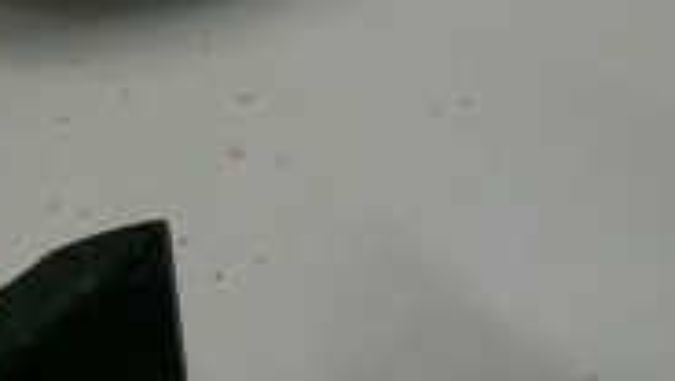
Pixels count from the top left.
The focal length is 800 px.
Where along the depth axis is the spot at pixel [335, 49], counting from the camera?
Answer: 16.4 cm
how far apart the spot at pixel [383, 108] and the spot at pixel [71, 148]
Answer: 6.3 cm
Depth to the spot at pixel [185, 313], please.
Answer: 14.0 cm
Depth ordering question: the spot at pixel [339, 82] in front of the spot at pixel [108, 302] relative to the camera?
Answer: no
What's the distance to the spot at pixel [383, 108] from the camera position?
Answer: 15.2 cm
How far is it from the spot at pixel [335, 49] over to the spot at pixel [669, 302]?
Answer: 8.4 cm
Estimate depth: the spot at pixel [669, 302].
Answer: 11.5 cm
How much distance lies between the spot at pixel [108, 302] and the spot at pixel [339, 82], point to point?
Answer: 8.9 cm
